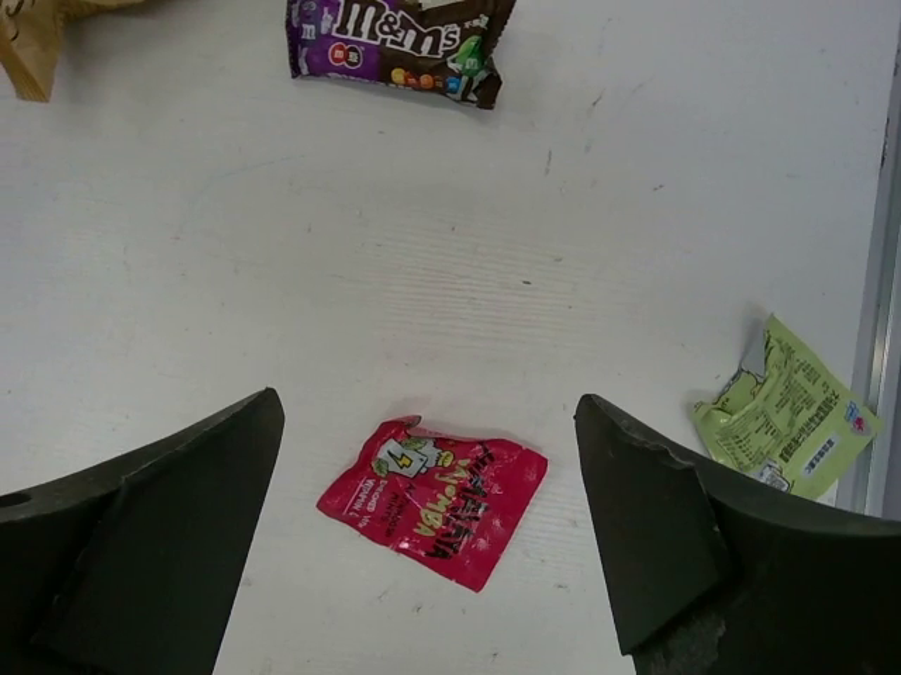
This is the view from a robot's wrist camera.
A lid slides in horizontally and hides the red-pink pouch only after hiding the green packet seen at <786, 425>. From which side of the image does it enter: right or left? right
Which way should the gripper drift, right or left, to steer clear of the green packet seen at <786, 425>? left
